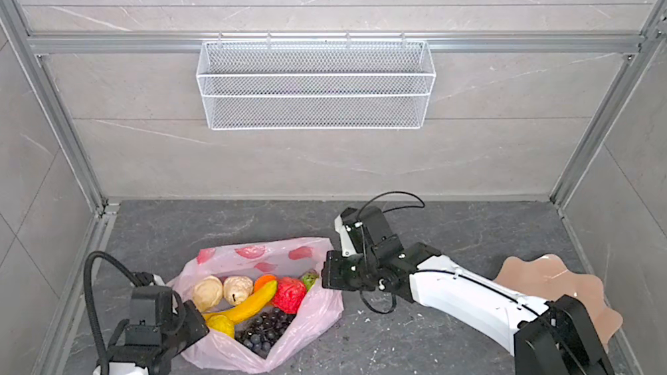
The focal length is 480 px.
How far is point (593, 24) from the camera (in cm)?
92.7
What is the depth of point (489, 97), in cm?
104.9
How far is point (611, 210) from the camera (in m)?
1.101
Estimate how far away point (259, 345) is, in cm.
93.2
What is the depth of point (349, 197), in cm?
124.7
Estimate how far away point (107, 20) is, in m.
0.919
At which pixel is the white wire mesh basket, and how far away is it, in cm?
(266, 95), 95.2 cm
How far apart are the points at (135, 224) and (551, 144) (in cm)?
101.8
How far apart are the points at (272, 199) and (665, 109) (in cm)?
84.4
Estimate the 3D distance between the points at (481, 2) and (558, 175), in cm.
53.3
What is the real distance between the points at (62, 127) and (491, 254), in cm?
101.0
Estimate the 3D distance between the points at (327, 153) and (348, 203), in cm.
14.4
